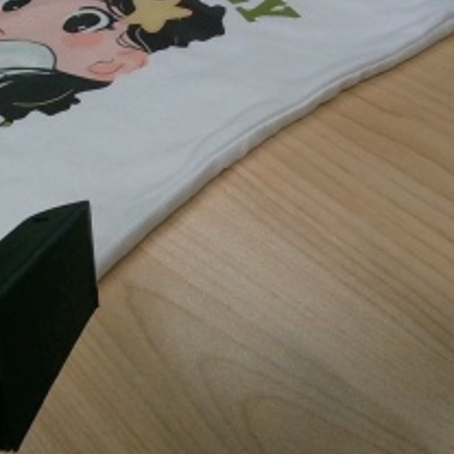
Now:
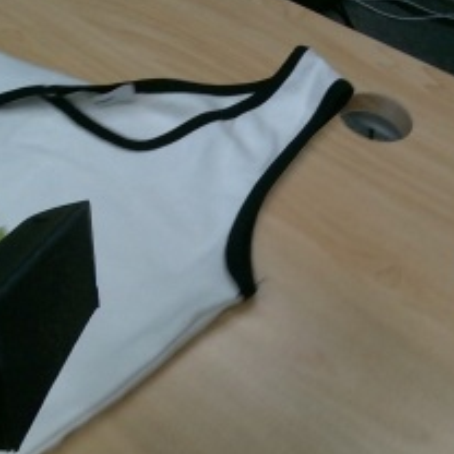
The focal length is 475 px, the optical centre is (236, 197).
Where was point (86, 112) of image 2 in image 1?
out of view
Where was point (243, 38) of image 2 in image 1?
out of view
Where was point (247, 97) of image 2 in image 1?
out of view
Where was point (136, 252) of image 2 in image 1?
out of view
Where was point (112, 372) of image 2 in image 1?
[383, 48]
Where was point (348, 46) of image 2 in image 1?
out of view
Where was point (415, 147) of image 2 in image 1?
out of view
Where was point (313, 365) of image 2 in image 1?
out of view
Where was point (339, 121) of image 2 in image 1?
out of view
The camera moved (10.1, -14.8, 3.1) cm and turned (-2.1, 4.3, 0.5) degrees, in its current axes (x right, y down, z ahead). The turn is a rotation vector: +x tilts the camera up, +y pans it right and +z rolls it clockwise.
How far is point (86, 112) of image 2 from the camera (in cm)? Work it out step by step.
Match in image 1: out of view, so can't triangulate
Depth by eye ≈ 29.1 cm
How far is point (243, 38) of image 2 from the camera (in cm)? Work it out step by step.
Match in image 1: out of view, so can't triangulate
Depth by eye ≈ 36.4 cm
